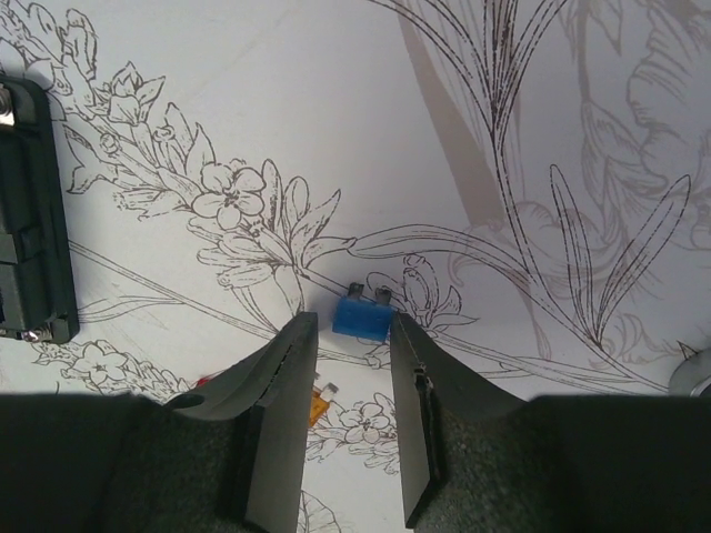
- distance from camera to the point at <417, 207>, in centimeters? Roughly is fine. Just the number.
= 13
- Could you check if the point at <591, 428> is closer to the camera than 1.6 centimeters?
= No.
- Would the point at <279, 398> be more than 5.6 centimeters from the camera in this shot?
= Yes.
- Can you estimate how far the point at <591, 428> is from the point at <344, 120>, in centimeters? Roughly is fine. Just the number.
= 11
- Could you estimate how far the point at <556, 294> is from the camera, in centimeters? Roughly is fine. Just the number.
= 15
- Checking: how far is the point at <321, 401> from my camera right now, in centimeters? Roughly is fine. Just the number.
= 16
